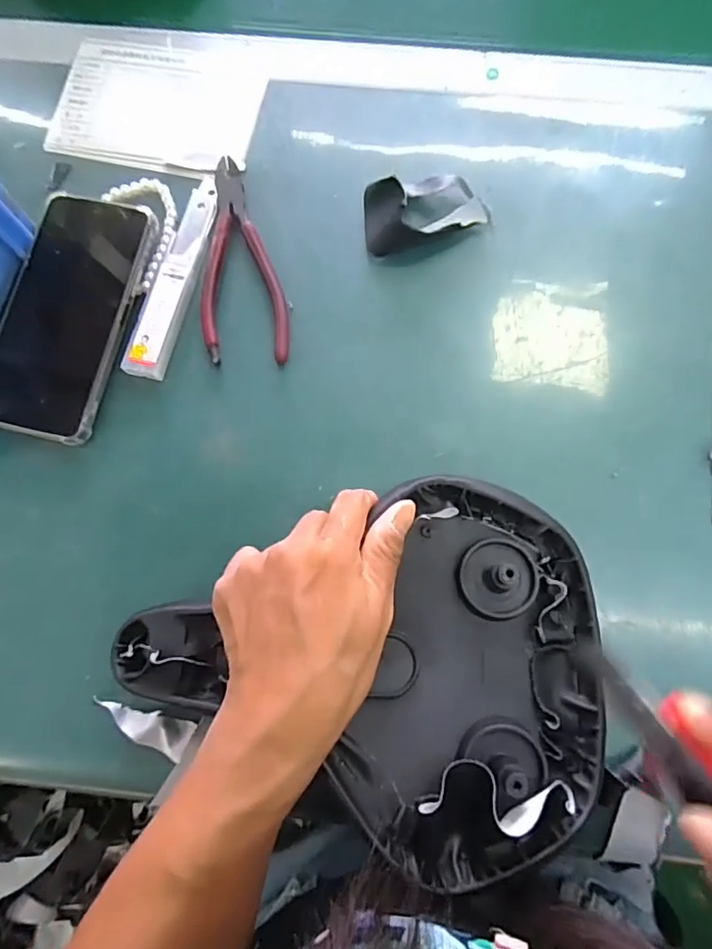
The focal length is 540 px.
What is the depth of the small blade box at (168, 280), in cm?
36.3
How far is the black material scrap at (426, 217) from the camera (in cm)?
36.5
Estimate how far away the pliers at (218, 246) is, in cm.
36.8
